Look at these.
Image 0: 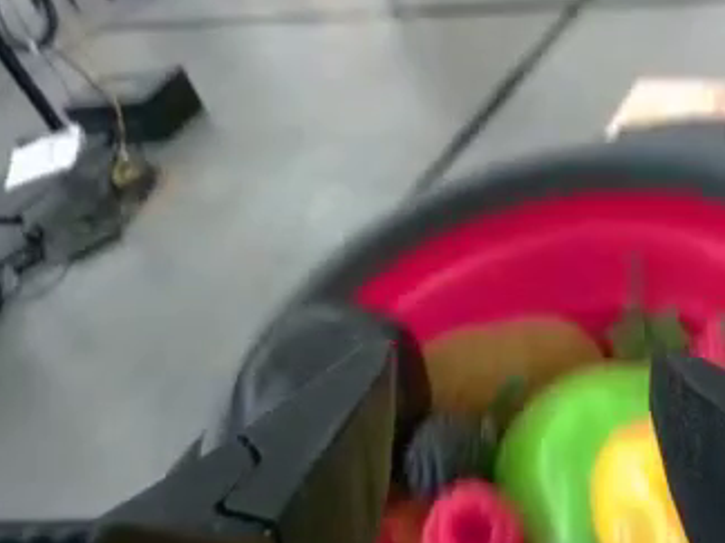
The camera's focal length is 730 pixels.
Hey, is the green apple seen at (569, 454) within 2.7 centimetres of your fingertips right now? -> no
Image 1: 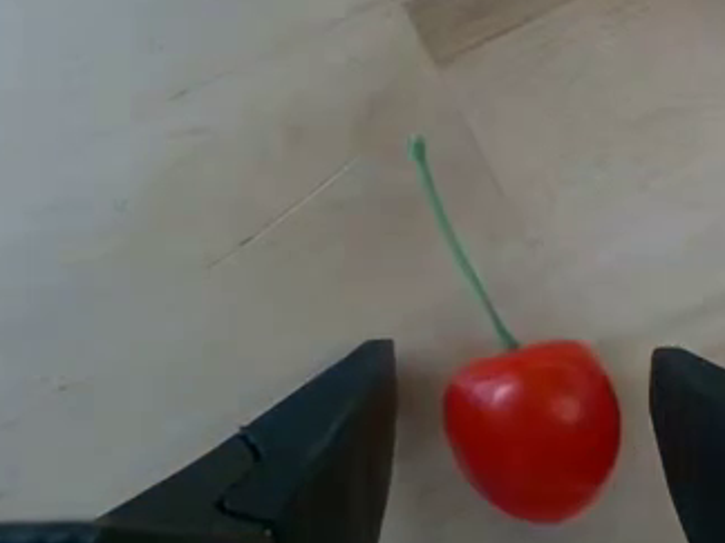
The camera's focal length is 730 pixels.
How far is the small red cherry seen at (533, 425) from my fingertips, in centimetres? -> 1.6 centimetres
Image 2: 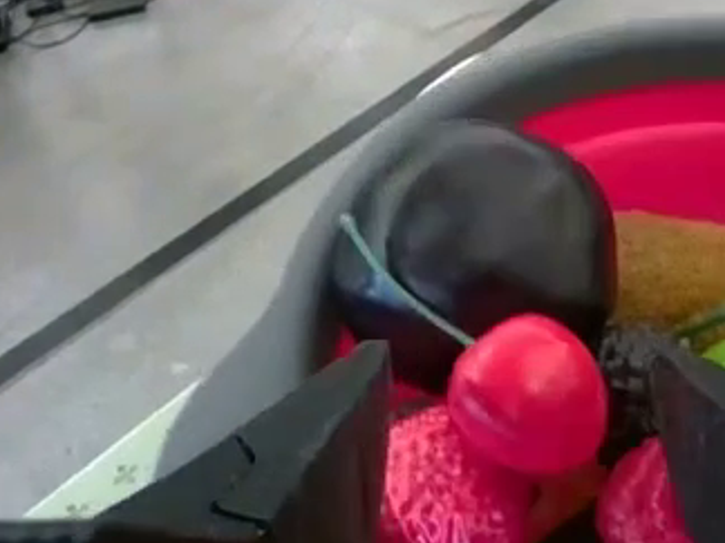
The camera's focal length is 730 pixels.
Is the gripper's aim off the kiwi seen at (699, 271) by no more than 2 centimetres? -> no
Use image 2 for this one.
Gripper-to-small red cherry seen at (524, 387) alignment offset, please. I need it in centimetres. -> left by 0.0 centimetres, down by 0.1 centimetres
